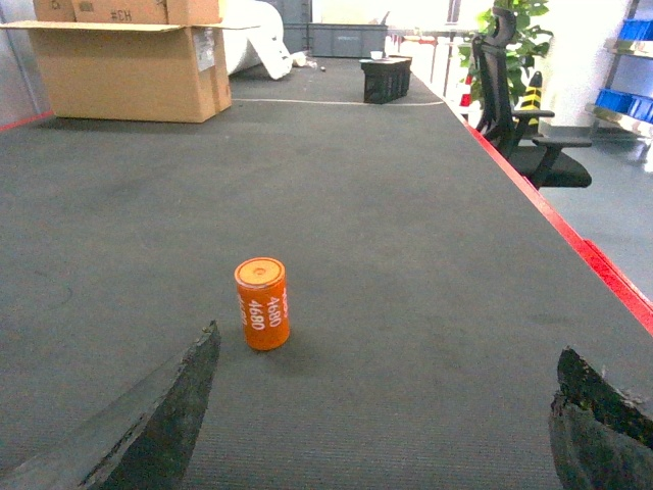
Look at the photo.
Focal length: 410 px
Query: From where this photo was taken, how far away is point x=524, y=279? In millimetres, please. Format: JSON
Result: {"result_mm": 524}
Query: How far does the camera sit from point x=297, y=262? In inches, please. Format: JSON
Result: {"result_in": 21.4}
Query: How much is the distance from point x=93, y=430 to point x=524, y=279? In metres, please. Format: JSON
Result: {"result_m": 0.539}
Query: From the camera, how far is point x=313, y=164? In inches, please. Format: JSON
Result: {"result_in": 35.0}
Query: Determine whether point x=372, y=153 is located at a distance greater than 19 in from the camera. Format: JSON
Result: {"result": true}
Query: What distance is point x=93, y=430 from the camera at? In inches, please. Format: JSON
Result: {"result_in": 2.7}
